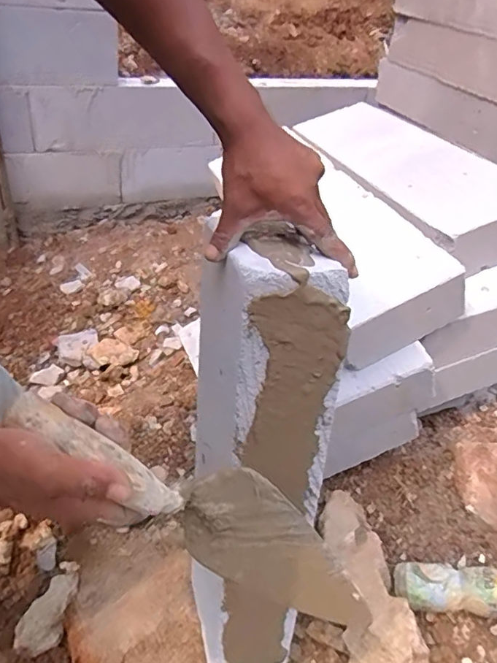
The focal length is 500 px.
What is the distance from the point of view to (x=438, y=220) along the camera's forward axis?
88.7cm

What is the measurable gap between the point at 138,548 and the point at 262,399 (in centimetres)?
60.4

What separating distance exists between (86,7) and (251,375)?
149.5cm

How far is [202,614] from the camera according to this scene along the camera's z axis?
772 mm

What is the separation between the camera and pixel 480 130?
1.049 metres

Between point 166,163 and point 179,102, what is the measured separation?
0.221m

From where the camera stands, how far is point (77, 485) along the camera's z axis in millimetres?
326

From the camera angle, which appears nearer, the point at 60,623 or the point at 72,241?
the point at 60,623

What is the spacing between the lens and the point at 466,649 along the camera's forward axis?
0.730m

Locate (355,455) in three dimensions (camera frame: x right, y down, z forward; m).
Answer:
(0.181, 0.211, 0.872)

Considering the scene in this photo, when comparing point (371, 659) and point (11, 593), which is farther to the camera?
point (11, 593)

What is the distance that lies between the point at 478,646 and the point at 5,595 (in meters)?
0.809

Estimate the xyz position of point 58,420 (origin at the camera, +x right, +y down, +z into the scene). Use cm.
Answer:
(-13.7, 6.4, 35.6)

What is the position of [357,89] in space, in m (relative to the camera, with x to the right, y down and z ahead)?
(0.441, -0.977, 1.988)

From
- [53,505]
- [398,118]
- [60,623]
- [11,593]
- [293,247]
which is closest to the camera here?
[53,505]

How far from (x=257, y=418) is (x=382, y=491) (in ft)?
1.833

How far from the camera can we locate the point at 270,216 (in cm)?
43.9

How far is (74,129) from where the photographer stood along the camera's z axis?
160.5 centimetres

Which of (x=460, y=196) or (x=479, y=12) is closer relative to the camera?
(x=460, y=196)

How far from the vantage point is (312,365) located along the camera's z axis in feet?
1.504

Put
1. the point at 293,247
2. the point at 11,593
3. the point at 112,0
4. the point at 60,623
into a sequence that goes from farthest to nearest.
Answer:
the point at 11,593 > the point at 60,623 > the point at 293,247 > the point at 112,0

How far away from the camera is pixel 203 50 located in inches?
15.16

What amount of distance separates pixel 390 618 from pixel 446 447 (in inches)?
13.28
